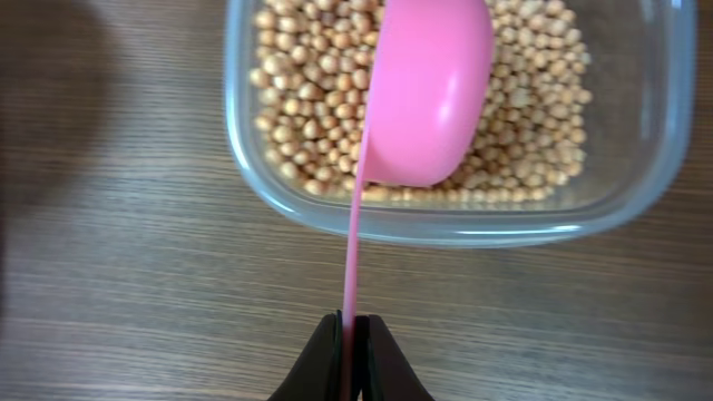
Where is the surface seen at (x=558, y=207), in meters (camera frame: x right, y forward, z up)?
(0.078, 0.137, -0.003)

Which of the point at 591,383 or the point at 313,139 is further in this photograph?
the point at 591,383

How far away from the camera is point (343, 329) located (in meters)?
0.08

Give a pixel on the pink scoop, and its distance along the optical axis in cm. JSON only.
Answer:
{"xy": [429, 90], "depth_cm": 11.0}

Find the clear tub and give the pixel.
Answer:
(295, 204)

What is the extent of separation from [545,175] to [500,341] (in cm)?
9.7

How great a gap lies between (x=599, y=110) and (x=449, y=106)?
0.09 meters

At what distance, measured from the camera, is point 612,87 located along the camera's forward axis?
0.477ft

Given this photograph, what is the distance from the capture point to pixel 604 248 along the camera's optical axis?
0.643 ft

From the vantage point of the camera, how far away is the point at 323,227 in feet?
0.42

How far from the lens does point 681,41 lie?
0.12m

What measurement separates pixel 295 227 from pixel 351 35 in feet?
0.34

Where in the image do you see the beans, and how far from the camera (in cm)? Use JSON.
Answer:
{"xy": [302, 111], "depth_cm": 13.5}

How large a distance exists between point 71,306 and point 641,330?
316 millimetres

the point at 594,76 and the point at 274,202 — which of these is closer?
the point at 274,202

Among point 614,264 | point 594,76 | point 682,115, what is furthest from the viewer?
point 614,264

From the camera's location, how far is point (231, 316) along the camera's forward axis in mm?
199

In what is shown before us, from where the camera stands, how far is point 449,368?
7.80 inches

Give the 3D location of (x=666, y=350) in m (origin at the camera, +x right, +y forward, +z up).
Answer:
(0.173, 0.197, -0.083)

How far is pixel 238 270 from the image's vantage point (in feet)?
0.65
